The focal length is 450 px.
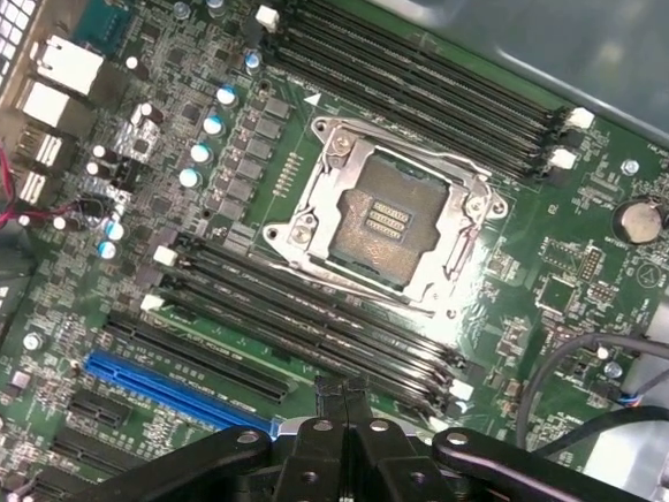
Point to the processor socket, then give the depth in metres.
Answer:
[387,217], 0.216 metres

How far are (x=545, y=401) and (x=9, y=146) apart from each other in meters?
0.271

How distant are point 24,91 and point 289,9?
0.116 metres

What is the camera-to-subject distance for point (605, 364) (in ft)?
0.735

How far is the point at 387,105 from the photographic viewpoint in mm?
214

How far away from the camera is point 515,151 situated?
217 mm

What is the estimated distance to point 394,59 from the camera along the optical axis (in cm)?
21.4

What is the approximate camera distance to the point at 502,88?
0.217 m

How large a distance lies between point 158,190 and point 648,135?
0.784ft

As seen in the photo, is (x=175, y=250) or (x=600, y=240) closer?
(x=175, y=250)

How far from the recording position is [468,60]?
21.8cm

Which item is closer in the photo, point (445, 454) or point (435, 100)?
point (445, 454)

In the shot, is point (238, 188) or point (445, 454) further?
point (238, 188)

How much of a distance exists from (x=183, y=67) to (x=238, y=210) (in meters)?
0.073

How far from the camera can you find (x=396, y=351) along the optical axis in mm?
218

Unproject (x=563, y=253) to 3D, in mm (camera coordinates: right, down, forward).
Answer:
(113, 1, 225)

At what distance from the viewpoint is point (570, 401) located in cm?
22.6

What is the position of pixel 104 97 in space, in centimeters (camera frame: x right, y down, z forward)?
(-10.2, -6.8, 19.6)
